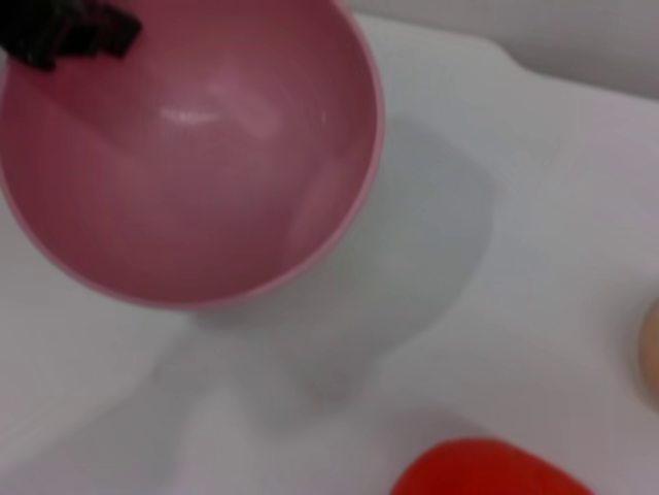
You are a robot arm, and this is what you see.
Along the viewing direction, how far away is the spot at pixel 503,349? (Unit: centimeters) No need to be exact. 27 cm.
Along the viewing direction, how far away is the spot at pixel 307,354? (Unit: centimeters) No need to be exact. 30 cm.
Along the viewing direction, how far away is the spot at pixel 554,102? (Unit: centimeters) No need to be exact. 37 cm.
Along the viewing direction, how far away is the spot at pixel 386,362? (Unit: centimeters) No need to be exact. 28 cm.
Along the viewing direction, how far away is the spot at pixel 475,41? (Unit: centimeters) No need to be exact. 43 cm.
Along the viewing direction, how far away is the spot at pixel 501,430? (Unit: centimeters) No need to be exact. 25 cm.
